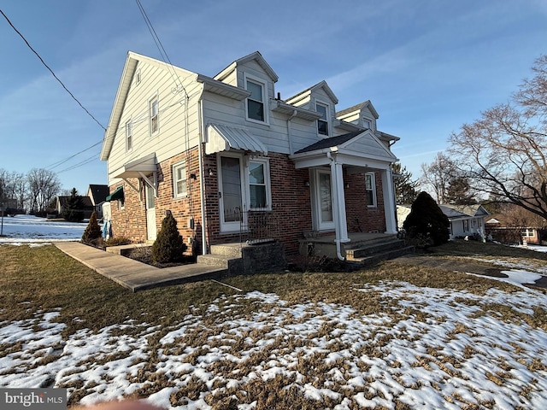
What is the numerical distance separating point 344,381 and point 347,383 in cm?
4

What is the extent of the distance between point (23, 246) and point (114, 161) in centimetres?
582

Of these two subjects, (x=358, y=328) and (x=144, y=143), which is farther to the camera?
(x=144, y=143)

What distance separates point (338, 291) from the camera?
17.4ft

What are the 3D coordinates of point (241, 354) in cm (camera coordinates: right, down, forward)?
(-33, 156, 299)

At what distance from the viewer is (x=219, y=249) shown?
24.0ft

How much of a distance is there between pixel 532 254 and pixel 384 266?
7.22 meters

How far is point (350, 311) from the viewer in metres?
4.29

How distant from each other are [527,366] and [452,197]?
4390 centimetres

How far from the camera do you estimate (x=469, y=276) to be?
6449 mm

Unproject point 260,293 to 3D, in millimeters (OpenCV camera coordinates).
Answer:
(-241, 1608, 5234)

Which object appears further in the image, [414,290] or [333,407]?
[414,290]

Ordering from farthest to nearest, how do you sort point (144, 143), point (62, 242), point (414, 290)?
point (62, 242) → point (144, 143) → point (414, 290)

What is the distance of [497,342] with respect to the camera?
3.41 meters

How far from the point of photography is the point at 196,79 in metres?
7.57

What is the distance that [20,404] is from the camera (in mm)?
2352

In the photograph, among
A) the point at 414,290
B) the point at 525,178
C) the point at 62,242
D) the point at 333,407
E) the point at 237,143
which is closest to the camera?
the point at 333,407

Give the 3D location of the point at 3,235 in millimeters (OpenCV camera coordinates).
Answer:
(-19864, 2235, 21219)

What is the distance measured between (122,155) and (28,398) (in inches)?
492

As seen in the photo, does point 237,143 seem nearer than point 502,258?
Yes

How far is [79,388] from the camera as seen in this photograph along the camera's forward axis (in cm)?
246

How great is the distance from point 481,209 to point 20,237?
47114 mm

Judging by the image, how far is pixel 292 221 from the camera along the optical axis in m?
9.54
